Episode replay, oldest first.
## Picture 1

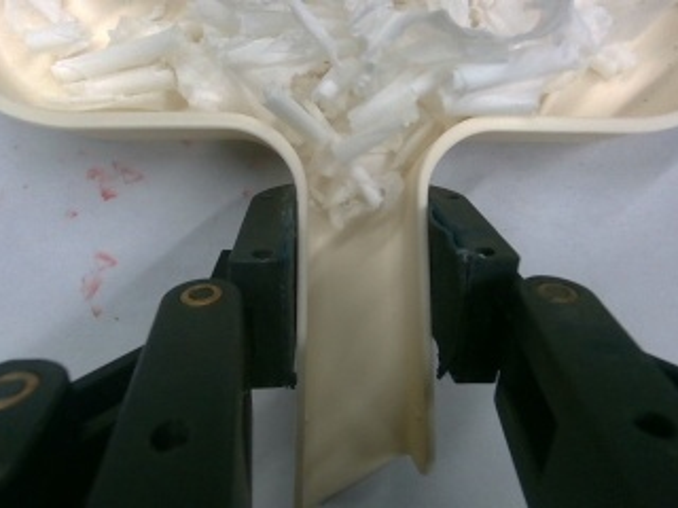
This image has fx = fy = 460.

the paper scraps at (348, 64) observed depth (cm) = 9
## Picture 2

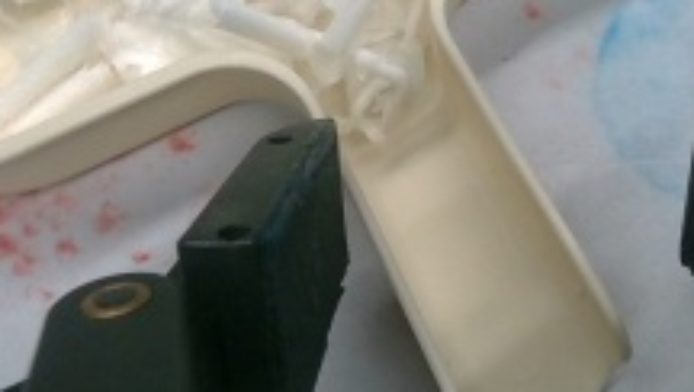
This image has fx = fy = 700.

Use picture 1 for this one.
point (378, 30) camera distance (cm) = 9
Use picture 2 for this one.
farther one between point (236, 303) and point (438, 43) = point (438, 43)
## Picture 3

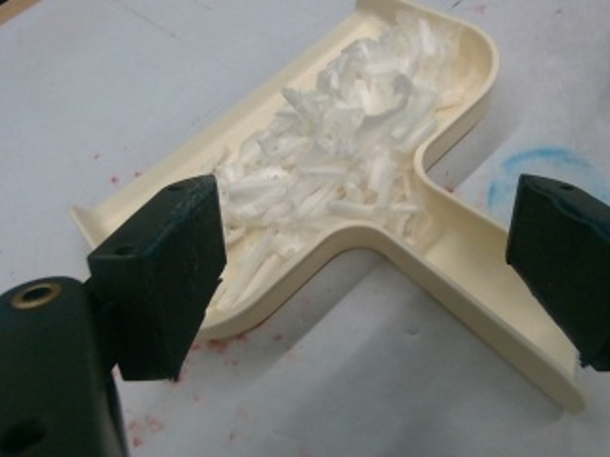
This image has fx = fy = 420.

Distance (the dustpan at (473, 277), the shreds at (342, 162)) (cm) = 6
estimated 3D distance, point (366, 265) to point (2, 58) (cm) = 31
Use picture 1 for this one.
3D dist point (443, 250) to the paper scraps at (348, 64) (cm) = 4
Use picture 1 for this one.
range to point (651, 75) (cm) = 10
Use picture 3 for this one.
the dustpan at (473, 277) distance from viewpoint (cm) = 13
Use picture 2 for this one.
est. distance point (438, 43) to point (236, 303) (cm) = 5
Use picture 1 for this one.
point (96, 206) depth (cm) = 11
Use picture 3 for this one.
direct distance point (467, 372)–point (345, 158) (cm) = 8
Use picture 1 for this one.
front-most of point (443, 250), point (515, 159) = point (443, 250)
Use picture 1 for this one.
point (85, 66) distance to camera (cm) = 9
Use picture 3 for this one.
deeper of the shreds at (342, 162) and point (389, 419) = shreds at (342, 162)
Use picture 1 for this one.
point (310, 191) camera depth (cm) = 10
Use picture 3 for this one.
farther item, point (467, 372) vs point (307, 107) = point (307, 107)
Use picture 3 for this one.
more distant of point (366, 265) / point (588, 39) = point (588, 39)
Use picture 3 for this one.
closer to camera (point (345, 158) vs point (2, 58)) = point (345, 158)
